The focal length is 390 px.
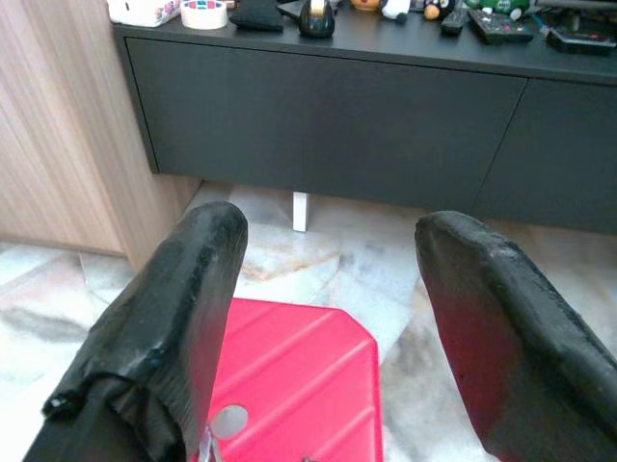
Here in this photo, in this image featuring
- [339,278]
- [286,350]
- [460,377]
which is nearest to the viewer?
[460,377]

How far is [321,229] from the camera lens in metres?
1.177

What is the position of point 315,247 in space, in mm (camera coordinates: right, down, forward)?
(30, 66, 1122)

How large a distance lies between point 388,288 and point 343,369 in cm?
66.6

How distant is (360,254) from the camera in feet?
3.622

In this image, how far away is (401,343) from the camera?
890 mm

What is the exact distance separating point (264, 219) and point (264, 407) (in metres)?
0.888

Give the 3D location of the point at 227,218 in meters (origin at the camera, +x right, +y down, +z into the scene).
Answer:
(-0.018, -0.002, 0.088)

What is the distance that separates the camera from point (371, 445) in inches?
12.53

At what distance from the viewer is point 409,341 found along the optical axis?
0.895 m

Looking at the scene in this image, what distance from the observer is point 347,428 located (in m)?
0.328

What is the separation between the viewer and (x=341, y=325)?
16.19 inches

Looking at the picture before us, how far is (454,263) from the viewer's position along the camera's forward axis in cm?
8.0

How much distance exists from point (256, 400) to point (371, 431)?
0.103 meters

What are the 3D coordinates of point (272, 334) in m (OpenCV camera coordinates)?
(-0.034, 0.113, 0.399)

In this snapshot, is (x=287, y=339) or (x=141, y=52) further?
(x=141, y=52)

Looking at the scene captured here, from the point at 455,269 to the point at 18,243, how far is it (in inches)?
47.65

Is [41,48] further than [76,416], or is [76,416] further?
[41,48]

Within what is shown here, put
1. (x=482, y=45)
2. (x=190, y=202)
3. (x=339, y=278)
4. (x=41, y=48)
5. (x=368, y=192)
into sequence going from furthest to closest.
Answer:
(x=190, y=202)
(x=339, y=278)
(x=368, y=192)
(x=482, y=45)
(x=41, y=48)

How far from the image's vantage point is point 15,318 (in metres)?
0.904

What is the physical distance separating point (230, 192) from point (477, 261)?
1266 mm

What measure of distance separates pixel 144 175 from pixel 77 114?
0.822 ft

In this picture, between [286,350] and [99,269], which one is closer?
[286,350]
